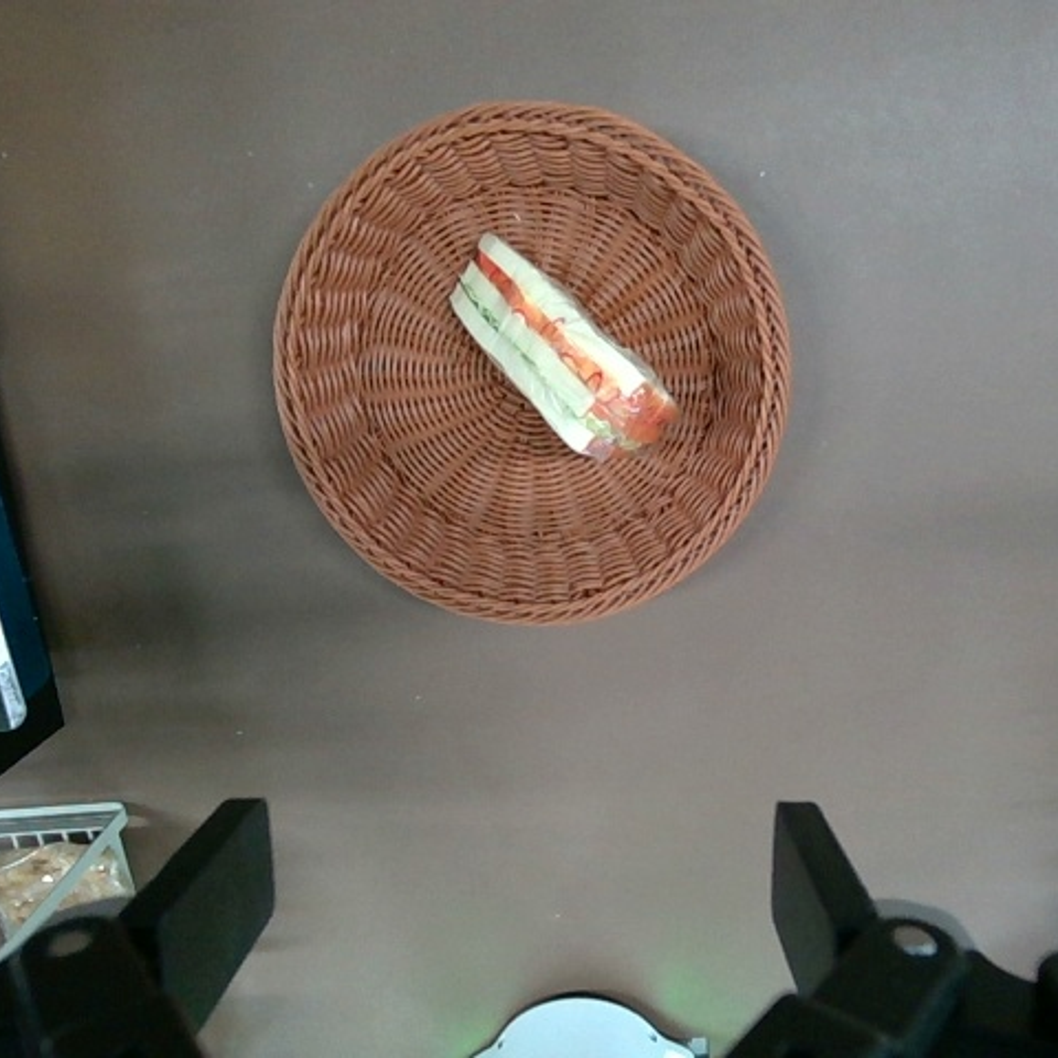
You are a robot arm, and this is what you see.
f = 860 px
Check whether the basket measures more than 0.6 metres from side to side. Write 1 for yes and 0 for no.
0
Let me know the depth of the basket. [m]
0.527 metres.
